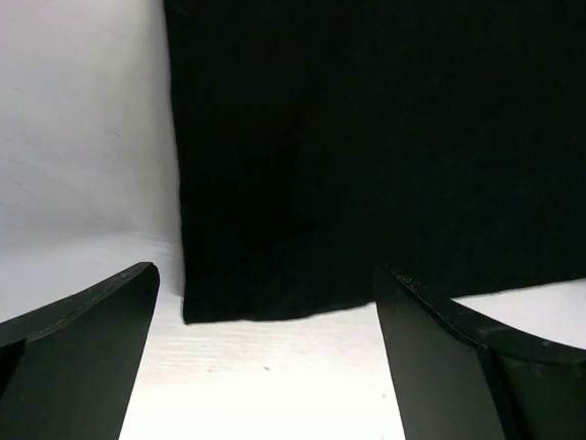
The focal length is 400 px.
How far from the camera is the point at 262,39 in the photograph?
154 mm

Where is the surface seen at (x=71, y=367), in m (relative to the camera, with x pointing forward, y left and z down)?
(0.089, 0.051, 0.034)

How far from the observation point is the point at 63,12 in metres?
0.13

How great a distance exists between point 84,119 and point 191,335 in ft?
0.36

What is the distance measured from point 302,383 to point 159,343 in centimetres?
9.2

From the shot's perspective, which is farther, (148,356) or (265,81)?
(148,356)

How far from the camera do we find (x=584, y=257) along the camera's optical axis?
265 mm

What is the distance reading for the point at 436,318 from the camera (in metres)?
0.09

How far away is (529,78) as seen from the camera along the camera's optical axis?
0.663 ft

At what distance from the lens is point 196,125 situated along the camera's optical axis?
15.9cm

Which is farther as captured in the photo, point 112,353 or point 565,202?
point 565,202

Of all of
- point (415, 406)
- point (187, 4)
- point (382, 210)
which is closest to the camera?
point (415, 406)

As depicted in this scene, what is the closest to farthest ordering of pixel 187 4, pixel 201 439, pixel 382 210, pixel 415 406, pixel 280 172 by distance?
pixel 415 406 → pixel 187 4 → pixel 280 172 → pixel 382 210 → pixel 201 439

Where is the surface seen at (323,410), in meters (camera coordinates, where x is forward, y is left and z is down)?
(0.252, -0.019, 0.122)

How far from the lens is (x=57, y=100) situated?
139mm

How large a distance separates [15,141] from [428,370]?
0.503 ft

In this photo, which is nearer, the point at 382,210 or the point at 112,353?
the point at 112,353

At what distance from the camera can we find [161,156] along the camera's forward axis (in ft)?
0.52

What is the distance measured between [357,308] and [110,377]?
147 millimetres

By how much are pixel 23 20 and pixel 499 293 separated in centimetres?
28.8

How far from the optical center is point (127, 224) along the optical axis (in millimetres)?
165

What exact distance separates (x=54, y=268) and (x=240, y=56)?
0.376 ft

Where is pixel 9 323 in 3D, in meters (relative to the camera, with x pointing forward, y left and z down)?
(0.086, 0.064, 0.023)
